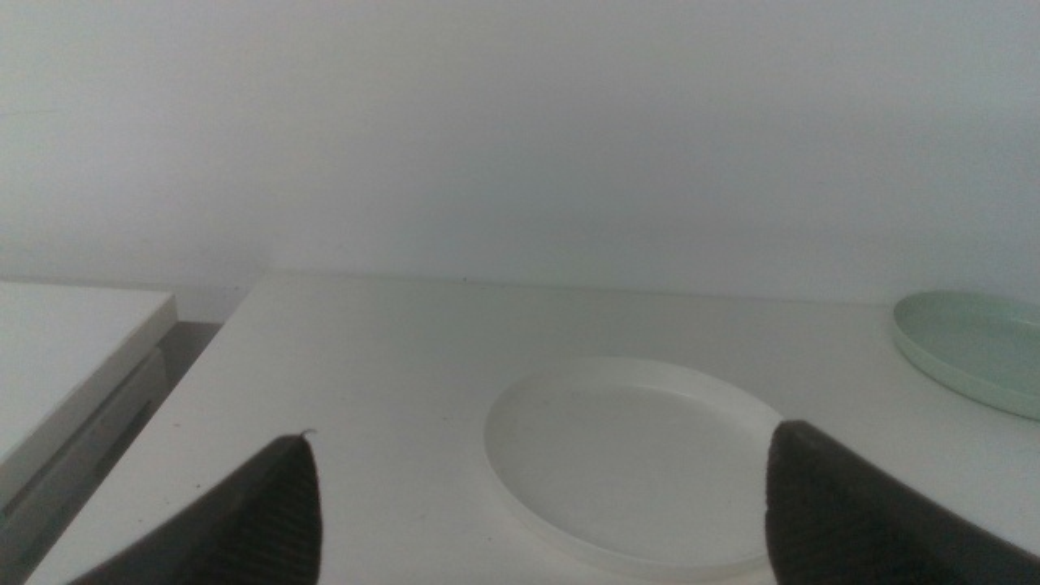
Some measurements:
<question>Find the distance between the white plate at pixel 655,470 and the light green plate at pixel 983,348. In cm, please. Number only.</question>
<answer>34.9</answer>
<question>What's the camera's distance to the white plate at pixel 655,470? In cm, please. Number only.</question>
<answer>42.9</answer>
